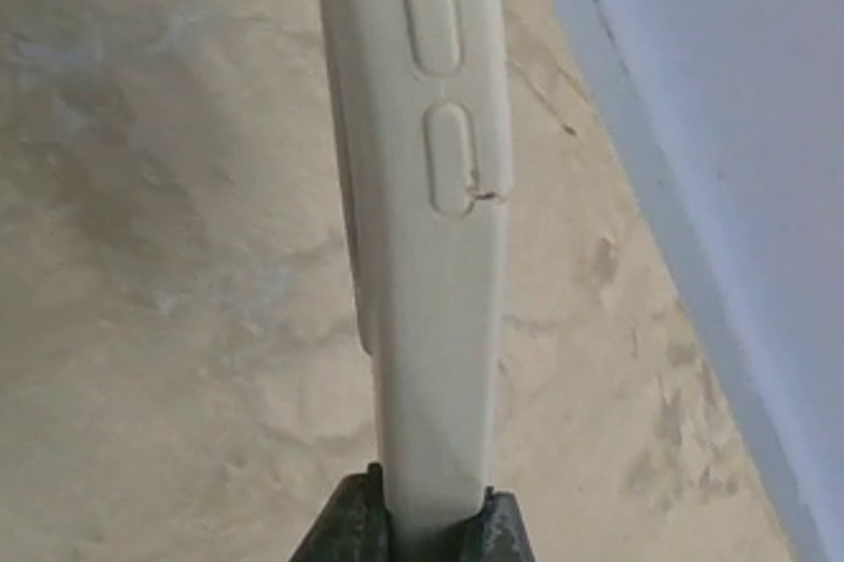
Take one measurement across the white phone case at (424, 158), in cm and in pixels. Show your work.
True span: about 1.5 cm
Edge pixels: (342, 169), (510, 147)
Span in pixels = sqrt((510 - 342)^2 + (169 - 147)^2) = 169 px
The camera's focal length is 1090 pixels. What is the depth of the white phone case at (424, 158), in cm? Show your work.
Depth = focal length * true span / span in pixels = 1090 * 1.5 / 169 = 9.7 cm
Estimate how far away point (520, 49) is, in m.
0.280
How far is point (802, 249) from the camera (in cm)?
35.4
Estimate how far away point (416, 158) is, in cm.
9.3
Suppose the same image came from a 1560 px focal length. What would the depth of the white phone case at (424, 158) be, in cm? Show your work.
Depth = focal length * true span / span in pixels = 1560 * 1.5 / 169 = 13.8 cm
